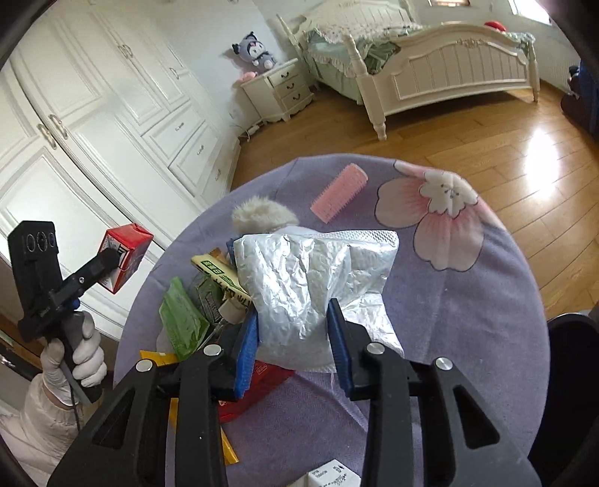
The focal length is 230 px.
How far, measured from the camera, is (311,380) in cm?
15.6

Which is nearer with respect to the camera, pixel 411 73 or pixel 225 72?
pixel 411 73

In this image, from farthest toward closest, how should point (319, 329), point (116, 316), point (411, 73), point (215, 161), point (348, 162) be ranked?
point (215, 161)
point (411, 73)
point (116, 316)
point (348, 162)
point (319, 329)

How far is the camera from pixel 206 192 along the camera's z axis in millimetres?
1312

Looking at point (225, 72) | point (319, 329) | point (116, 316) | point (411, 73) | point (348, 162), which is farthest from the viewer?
point (225, 72)

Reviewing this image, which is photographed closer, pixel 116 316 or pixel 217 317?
pixel 217 317

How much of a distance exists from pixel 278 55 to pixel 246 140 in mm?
1253

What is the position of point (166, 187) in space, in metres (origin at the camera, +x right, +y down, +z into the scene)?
(-0.617, -0.308, 0.965)

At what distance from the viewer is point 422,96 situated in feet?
3.340

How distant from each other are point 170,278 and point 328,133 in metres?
1.612

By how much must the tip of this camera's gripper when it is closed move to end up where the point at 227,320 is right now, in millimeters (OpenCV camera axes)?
(-61, 26, 67)

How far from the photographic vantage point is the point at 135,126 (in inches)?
32.11

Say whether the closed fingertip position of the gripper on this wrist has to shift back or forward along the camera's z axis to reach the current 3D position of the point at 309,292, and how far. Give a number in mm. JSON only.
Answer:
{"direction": "back", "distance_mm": 23}

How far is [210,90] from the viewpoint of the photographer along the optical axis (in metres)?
1.853

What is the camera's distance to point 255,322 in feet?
0.331

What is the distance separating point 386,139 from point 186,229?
1.294 m

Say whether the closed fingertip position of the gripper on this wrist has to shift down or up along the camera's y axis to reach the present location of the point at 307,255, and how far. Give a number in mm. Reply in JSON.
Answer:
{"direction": "up", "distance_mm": 34}

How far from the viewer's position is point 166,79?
112.3 centimetres

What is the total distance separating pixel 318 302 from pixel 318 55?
92.90 inches

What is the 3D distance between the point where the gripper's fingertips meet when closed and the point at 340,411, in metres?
0.083

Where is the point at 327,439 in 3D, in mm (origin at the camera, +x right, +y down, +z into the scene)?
(24, 133, 121)

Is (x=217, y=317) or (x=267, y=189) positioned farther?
(x=267, y=189)

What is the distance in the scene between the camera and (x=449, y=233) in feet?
0.537

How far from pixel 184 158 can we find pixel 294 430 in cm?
140.4

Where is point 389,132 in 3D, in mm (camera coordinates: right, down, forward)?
(612, -756, 1242)

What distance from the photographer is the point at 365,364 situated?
7.0 centimetres

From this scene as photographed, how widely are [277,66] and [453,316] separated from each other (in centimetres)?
282.4
